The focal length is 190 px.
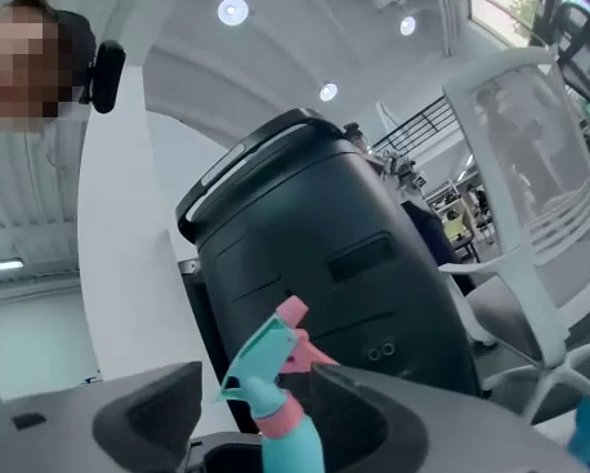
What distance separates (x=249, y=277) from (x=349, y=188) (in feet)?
0.891

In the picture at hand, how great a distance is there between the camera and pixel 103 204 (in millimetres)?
355

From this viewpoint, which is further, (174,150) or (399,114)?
(399,114)

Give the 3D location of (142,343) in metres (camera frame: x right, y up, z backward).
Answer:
(-0.307, -0.213, -0.280)

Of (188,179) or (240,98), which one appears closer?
(188,179)

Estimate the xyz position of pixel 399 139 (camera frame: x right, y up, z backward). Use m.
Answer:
(2.861, 2.628, -4.983)

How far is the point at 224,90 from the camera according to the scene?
12.458ft

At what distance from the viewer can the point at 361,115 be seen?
17.087 ft

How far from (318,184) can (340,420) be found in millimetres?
378

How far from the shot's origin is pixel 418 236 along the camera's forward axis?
361 mm

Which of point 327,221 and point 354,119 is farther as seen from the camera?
point 354,119

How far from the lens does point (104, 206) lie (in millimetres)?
356

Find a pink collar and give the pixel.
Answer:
(285,419)

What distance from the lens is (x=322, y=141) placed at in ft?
1.371

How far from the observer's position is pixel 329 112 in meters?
5.164

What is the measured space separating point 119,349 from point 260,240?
373 millimetres

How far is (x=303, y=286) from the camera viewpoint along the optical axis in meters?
0.357

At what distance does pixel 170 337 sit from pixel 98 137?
682mm
